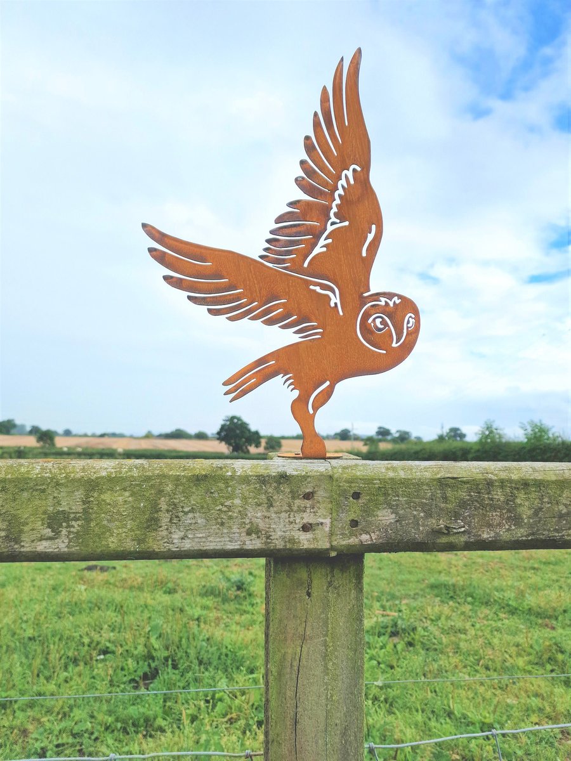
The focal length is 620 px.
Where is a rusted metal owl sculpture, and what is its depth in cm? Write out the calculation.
Location: (309, 271)
Endpoints: (304, 456), (340, 61)
Apparent size = sqrt((340 - 304)^2 + (456 - 61)^2) = 397 px
True size ≈ 36.0 cm
Distance = focal length * true size / apparent size = 620 * 36.0 / 397 = 56.2 cm
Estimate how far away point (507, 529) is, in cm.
50.7
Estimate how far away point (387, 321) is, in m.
0.571
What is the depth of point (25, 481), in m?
0.461
